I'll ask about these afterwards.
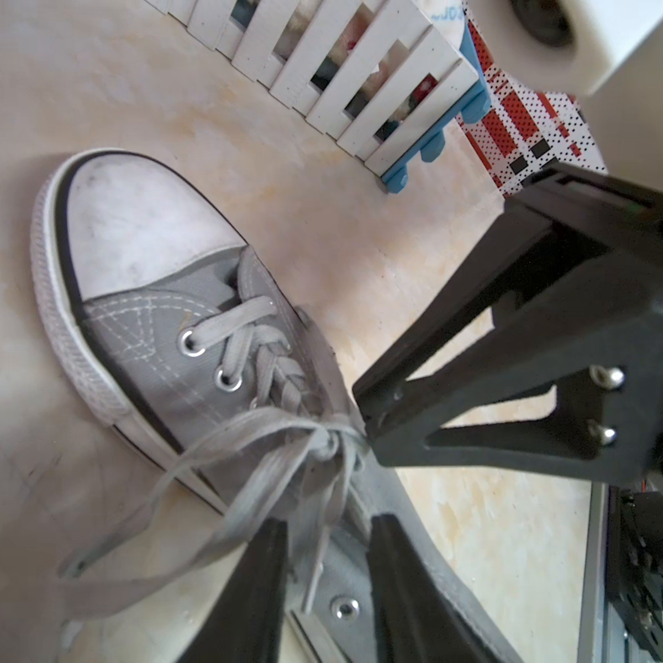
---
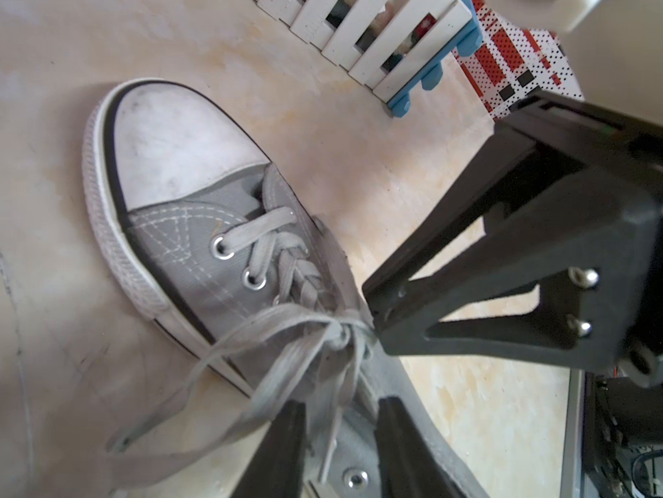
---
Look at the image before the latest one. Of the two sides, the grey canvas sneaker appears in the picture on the left.
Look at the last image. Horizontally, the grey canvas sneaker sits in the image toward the left.
